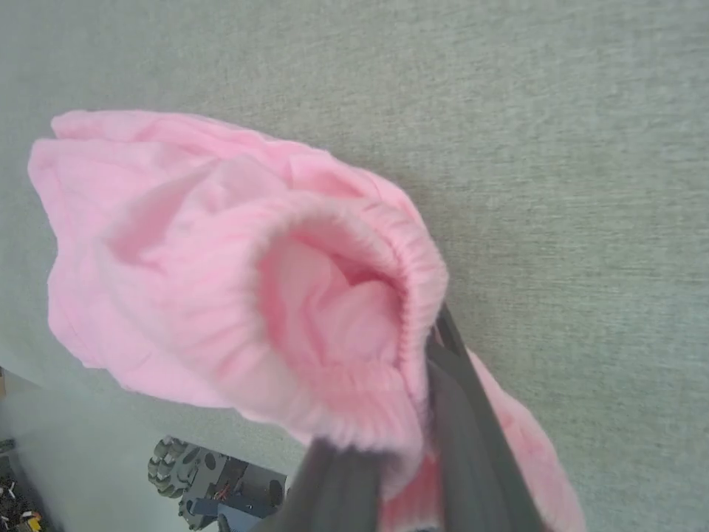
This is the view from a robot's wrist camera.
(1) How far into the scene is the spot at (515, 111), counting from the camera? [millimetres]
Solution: ~110 mm
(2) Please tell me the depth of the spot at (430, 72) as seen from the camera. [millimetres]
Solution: ~123 mm
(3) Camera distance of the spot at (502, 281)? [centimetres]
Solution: ~12.5 cm
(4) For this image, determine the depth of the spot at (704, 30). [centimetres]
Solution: ~8.2 cm
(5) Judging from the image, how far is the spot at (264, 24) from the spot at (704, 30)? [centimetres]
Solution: ~15.5 cm
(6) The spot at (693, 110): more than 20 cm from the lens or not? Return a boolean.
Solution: false
